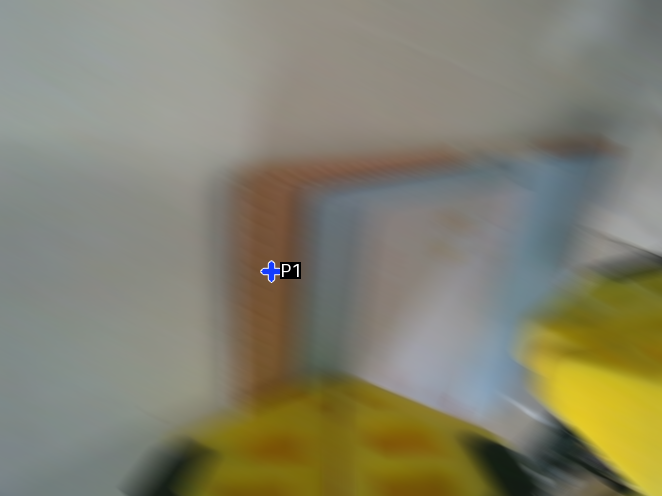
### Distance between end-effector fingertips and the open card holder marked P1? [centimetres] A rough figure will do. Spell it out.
four centimetres

